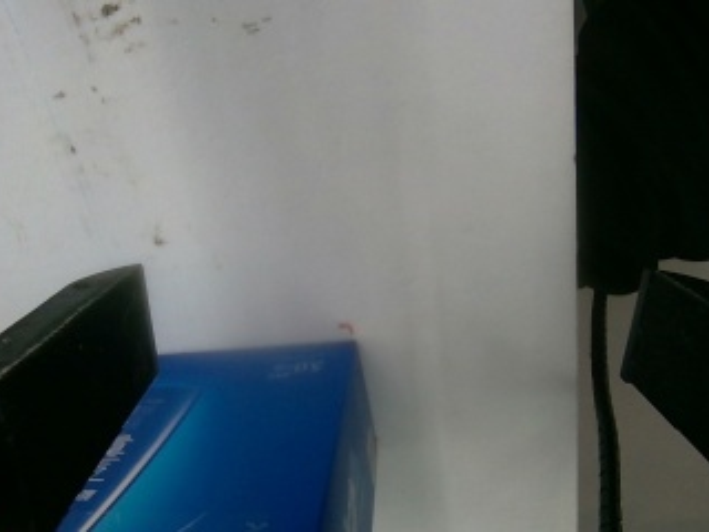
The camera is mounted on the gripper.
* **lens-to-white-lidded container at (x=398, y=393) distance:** no white-lidded container in view
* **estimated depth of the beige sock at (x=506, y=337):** beige sock not found
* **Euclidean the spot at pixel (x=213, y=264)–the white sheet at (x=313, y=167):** 0.10 metres
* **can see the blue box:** YES
